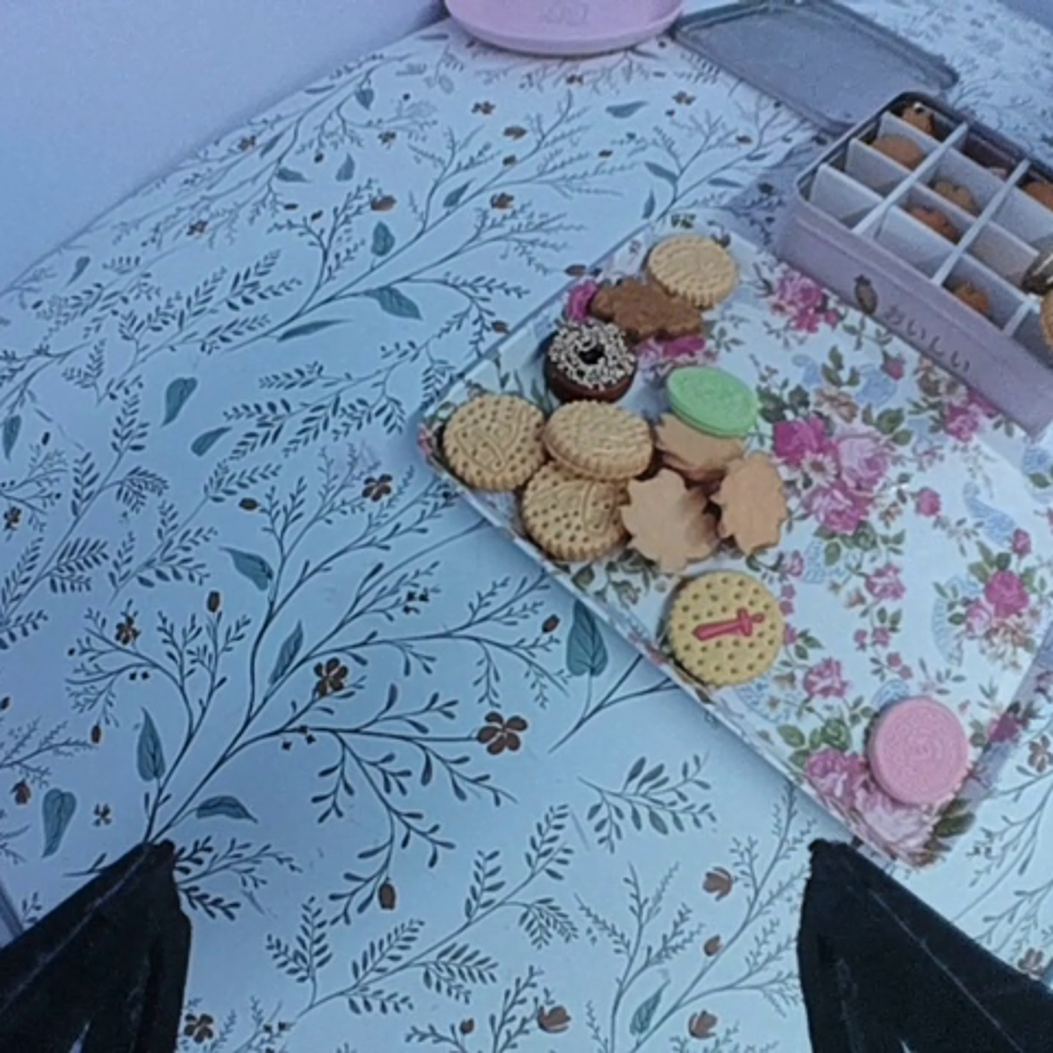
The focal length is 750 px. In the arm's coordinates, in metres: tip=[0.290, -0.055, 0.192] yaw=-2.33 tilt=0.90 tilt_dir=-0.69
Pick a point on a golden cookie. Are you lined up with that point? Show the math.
Golden cookie: pixel (727, 619)
Spot straight below the gripper: (537, 870)
Gap right in the image ≈ 0.079 m
Gap up in the image ≈ 0.096 m
Image right, in the arm's axes = (cos(yaw), sin(yaw)) = (cos(-2.33), sin(-2.33)) = (-0.688, -0.725)
Image up, in the arm's axes = (-sin(yaw), cos(yaw)) = (0.725, -0.688)
Move = gap right × image right + gap up × image up = 0.079 × (-0.688, -0.725) + 0.096 × (0.725, -0.688) = (0.015, -0.123) m
Goal = tip + move = (0.290, -0.055) + (0.015, -0.123) = (0.305, -0.178) m
Distance to move = √(0.015² + (-0.123)²) = 0.124 m
Lined up (within 0.02 m)? 0.124 ≥ 0.02, so no
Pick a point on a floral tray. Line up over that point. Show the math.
Floral tray: pixel (937, 560)
Spot straight below the gripper: (537, 870)
Gap right in the image ≈ 0.185 m
Gap up in the image ≈ 0.118 m
Image right, in the arm's axes = (cos(yaw), sin(yaw)) = (cos(-2.33), sin(-2.33)) = (-0.688, -0.725)
Image up, in the arm's axes = (-sin(yaw), cos(yaw)) = (0.725, -0.688)
Move = gap right × image right + gap up × image up = 0.185 × (-0.688, -0.725) + 0.118 × (0.725, -0.688) = (-0.042, -0.215) m
Goal = tip + move = (0.290, -0.055) + (-0.042, -0.215) = (0.248, -0.270) m
Distance to move = √((-0.042)² + (-0.215)²) = 0.219 m
Lined up before moving (within 0.02 m)? 0.219 ≥ 0.02, so no
